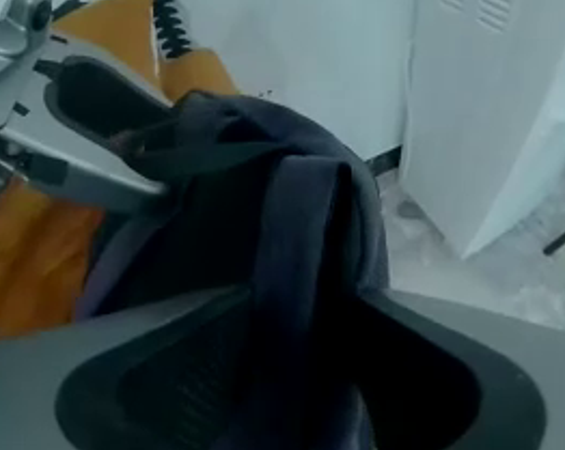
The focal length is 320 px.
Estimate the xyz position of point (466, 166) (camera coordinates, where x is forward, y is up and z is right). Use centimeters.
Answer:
(55.5, 9.5, 34.8)

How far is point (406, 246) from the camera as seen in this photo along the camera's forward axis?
804 mm

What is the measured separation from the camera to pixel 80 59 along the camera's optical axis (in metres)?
0.178

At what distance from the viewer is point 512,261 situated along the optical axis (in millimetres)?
745

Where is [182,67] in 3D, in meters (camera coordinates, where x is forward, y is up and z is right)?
(0.394, 0.204, -0.140)

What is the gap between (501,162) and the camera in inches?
18.20

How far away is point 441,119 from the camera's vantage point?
55.5 cm

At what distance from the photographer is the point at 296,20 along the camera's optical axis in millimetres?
441

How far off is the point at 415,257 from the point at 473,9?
1.939ft

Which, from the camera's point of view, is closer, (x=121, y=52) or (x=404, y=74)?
(x=121, y=52)

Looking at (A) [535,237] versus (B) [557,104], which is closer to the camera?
(B) [557,104]

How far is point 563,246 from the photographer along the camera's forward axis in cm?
72.7

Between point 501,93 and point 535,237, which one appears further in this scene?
point 535,237

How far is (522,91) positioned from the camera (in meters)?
0.349

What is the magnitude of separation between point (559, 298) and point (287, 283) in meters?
0.922

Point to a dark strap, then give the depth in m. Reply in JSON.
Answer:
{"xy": [274, 306], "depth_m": 0.105}

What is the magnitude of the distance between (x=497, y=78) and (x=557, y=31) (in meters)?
0.127

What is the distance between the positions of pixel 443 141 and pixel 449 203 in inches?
6.27
